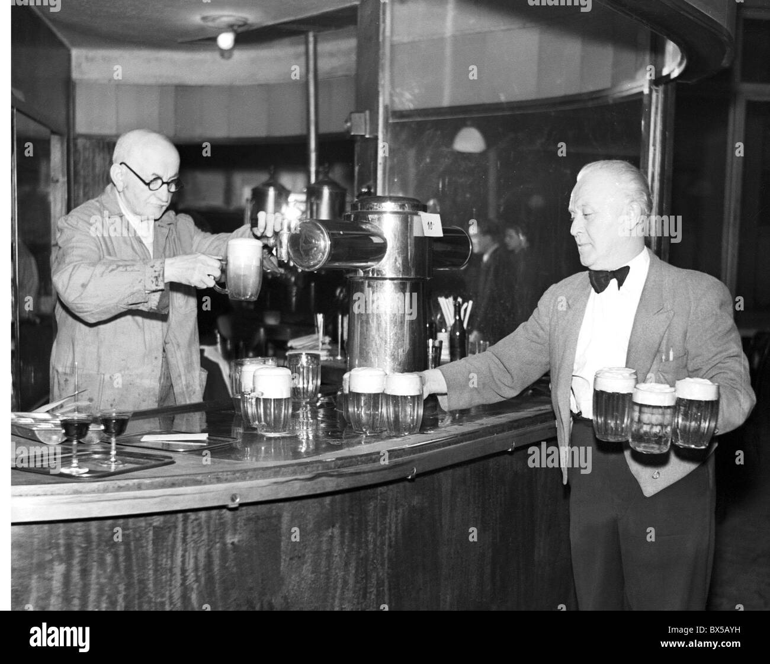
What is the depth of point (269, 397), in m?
2.678
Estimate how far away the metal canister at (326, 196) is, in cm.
613.7
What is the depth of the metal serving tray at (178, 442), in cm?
258.6
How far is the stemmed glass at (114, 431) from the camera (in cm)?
241.4
